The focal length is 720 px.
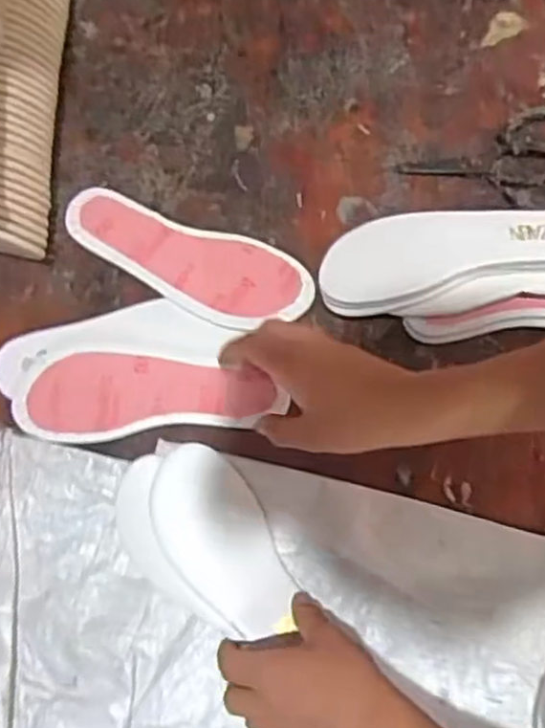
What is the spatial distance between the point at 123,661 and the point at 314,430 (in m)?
0.236

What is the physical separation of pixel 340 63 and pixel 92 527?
1.525 ft

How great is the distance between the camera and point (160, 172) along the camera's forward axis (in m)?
0.650

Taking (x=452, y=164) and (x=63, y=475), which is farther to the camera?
(x=452, y=164)

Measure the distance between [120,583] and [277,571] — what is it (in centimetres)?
12.4

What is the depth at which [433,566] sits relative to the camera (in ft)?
1.830

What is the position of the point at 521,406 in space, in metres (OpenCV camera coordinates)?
(0.153, 0.026, 0.439)

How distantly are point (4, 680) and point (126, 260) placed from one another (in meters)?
0.344

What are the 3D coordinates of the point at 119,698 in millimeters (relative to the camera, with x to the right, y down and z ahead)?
(-115, 252, 529)

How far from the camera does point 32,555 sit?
0.558m

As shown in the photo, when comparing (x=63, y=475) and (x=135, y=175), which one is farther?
(x=135, y=175)

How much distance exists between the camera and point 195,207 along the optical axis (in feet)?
2.101

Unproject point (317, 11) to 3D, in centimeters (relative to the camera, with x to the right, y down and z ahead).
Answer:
(4.2, -32.5, 69.2)

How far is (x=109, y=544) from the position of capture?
56.9cm

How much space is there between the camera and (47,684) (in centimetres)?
53.6

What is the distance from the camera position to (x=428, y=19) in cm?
68.3

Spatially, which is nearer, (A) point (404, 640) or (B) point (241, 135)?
(A) point (404, 640)

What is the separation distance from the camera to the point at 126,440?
585 mm

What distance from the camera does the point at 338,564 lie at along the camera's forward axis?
56.4 centimetres

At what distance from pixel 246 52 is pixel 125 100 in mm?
118

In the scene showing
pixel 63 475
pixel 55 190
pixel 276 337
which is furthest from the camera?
pixel 55 190

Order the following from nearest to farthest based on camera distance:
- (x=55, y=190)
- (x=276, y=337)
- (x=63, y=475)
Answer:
1. (x=276, y=337)
2. (x=63, y=475)
3. (x=55, y=190)
